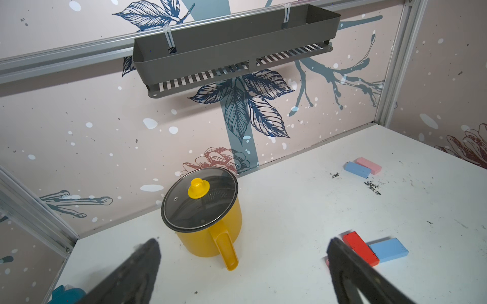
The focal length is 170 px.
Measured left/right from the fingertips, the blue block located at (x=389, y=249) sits 11.3 in to the right.
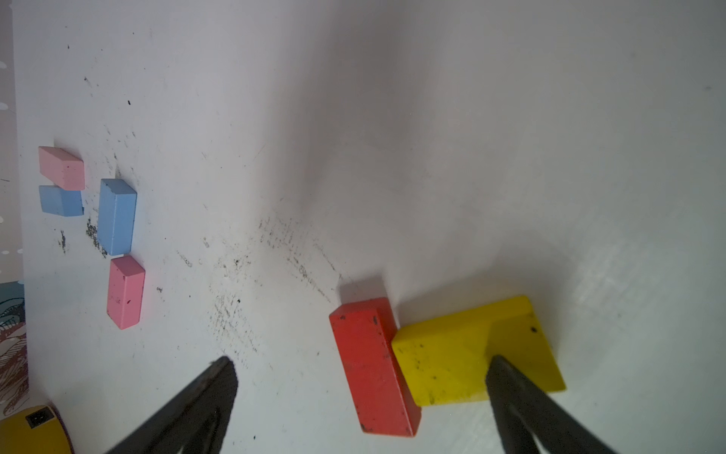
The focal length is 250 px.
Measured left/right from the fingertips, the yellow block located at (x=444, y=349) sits 1.4 in to the right.
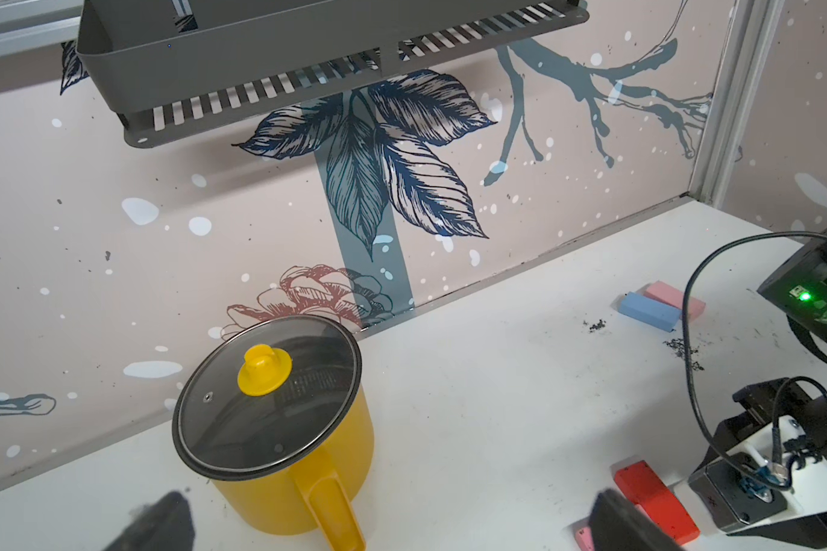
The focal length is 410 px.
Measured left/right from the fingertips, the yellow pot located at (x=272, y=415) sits 3.8 in to the left.
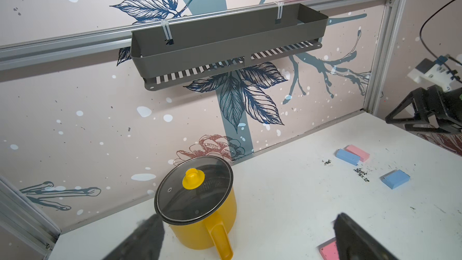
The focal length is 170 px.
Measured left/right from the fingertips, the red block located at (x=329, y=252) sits 6.4 in to the right.
